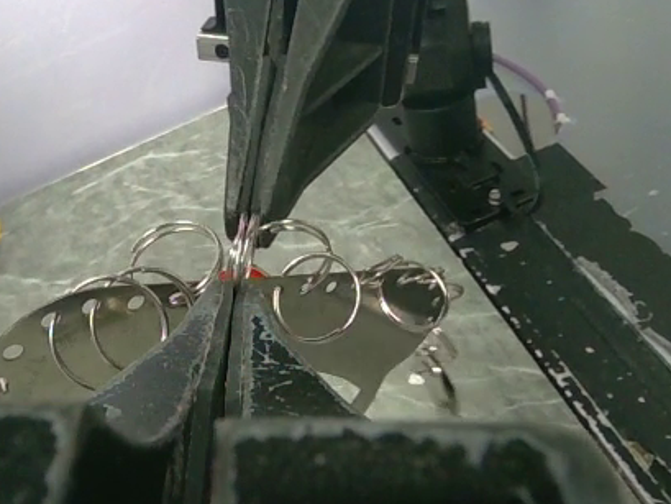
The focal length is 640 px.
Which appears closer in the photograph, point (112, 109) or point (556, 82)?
point (556, 82)

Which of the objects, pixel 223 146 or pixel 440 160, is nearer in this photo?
pixel 440 160

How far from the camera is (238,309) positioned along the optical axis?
5.04 inches

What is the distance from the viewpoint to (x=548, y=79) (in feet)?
2.019

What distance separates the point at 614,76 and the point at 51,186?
1.947 feet

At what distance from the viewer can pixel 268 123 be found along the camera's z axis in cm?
16.8

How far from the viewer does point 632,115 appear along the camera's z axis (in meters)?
0.556

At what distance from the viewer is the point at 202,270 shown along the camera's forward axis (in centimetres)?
55.7

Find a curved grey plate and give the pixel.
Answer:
[27, 371]

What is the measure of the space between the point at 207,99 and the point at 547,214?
0.456m

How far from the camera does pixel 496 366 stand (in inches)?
16.98

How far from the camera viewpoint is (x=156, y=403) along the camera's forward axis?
79 millimetres

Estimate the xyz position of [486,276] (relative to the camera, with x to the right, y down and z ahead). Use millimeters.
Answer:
(108, 17, 481)

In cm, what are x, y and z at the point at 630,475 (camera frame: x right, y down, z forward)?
(15.8, 12.0, 37.1)

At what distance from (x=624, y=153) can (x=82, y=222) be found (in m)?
0.507

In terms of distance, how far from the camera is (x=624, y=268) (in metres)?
0.455

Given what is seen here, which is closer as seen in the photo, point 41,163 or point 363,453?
point 363,453

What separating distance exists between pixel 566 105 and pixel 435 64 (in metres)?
0.171
